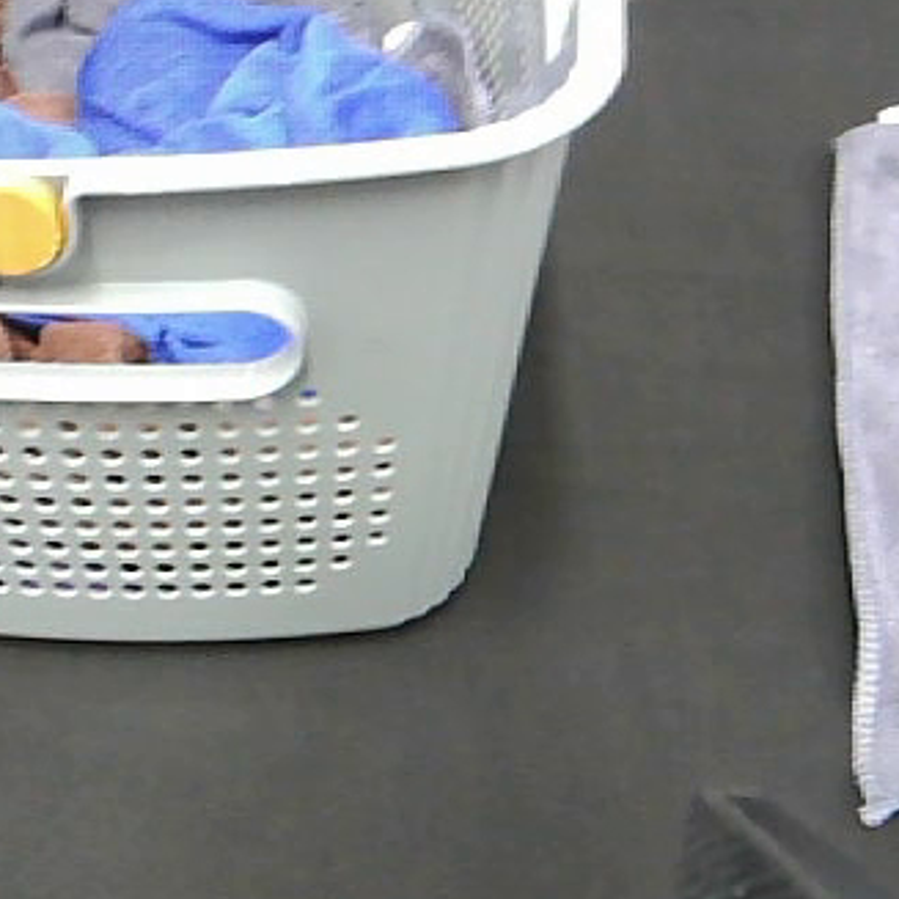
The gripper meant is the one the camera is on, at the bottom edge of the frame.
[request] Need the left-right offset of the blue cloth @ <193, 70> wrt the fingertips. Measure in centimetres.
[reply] 2.9 cm to the left
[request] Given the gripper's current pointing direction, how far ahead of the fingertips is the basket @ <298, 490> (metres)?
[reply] roughly 0.244 m
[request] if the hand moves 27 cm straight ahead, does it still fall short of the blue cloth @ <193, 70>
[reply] yes
